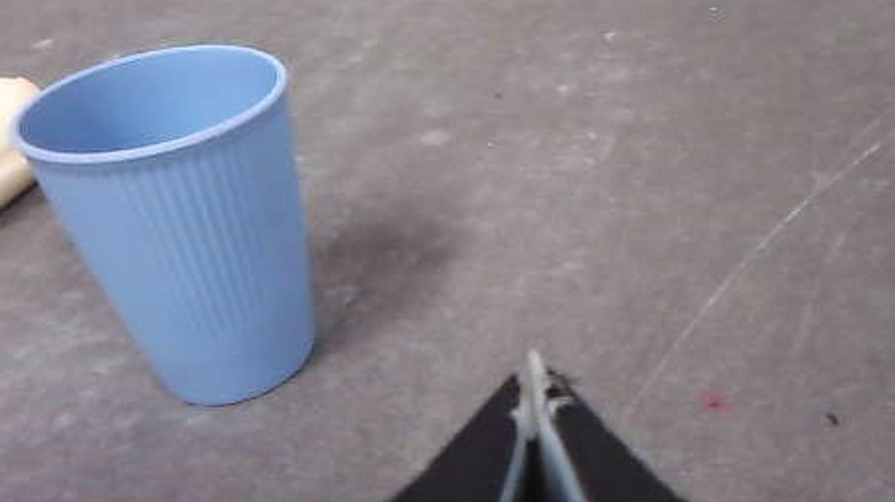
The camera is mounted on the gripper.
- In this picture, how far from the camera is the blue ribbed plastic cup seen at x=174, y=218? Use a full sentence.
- The estimated depth of the blue ribbed plastic cup seen at x=174, y=218 from the camera is 26.9 centimeters.
